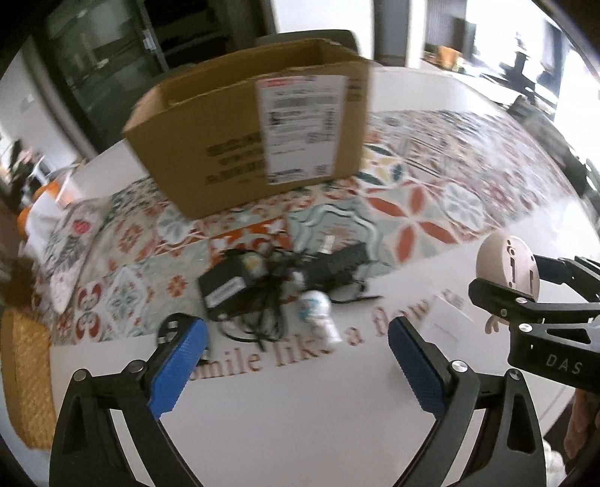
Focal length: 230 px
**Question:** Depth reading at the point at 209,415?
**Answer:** Roughly 6.7 inches.

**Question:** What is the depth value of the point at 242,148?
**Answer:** Roughly 7.9 inches.

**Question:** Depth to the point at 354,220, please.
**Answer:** Roughly 9.7 inches.

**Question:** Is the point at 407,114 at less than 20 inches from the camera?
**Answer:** Yep.

